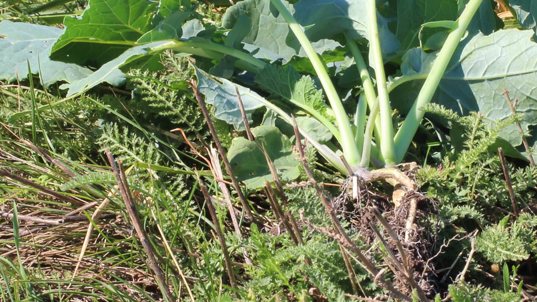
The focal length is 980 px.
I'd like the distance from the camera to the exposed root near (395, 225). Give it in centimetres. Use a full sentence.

The camera sees the exposed root near (395, 225) at a depth of 56.2 centimeters.

